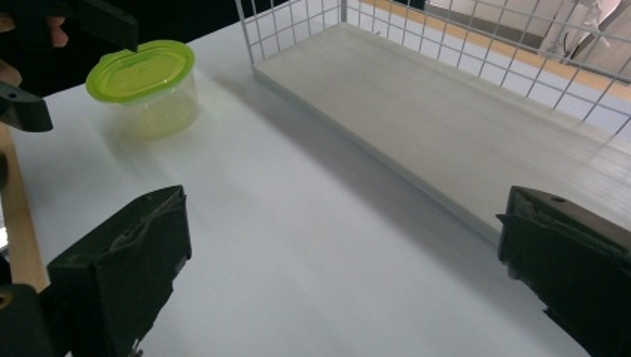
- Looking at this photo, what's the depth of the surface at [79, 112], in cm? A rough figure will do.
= 38
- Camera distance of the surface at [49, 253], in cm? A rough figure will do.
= 26
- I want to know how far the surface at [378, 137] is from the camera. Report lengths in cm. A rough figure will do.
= 29
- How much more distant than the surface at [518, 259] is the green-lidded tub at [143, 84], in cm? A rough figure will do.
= 22
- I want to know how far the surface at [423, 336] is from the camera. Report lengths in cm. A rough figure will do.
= 20
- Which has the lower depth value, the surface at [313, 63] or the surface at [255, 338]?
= surface at [255, 338]
